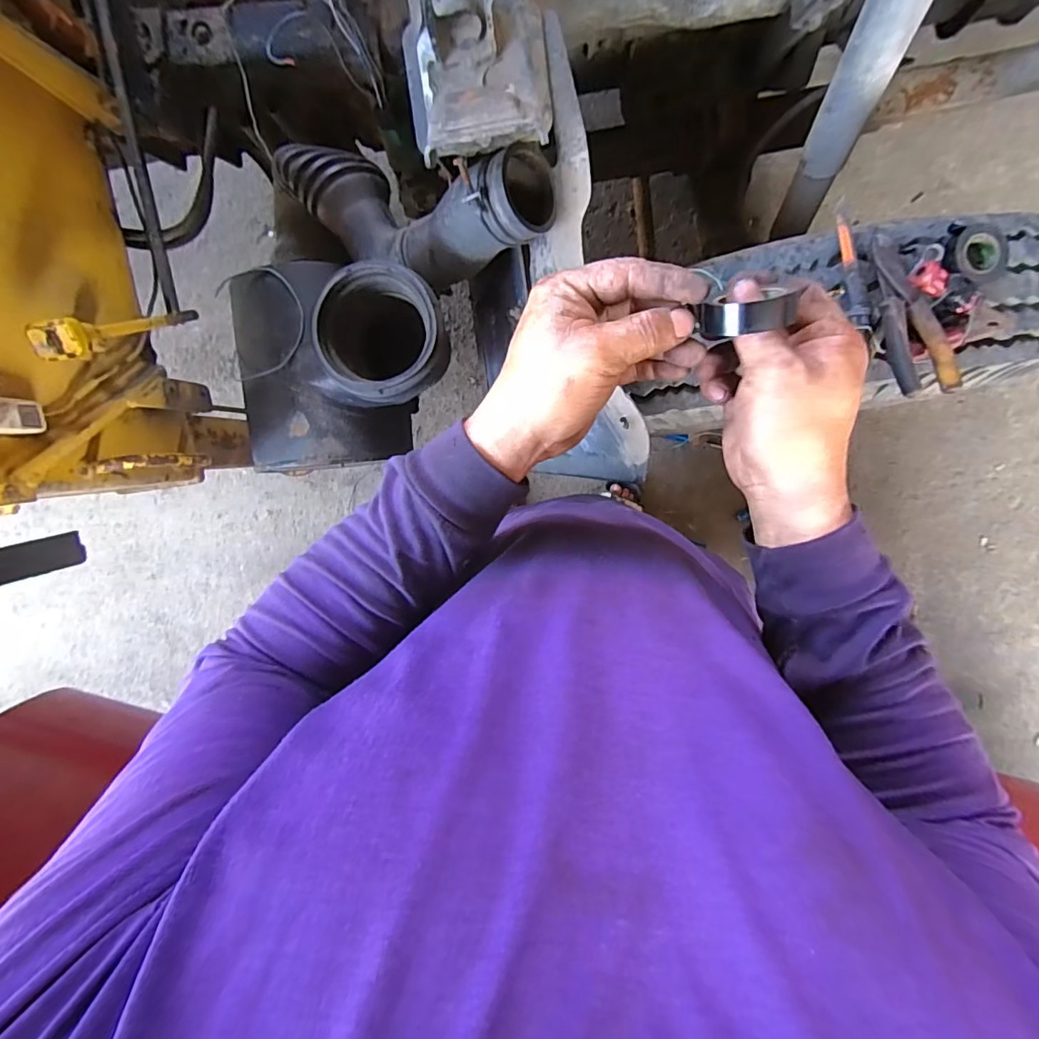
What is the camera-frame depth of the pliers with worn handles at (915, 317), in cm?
50.1
